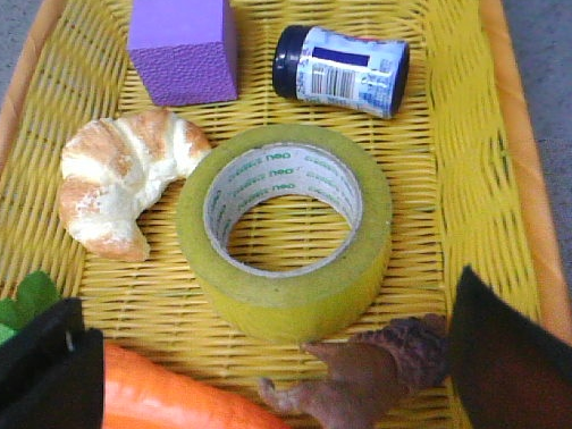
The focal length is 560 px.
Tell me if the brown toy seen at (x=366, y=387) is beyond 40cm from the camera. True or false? False
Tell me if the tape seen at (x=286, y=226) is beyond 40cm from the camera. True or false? False
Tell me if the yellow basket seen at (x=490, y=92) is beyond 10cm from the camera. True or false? True
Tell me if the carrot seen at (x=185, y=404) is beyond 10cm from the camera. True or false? True
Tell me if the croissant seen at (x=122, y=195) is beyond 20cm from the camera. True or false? True
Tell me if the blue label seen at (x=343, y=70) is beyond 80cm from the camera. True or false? False
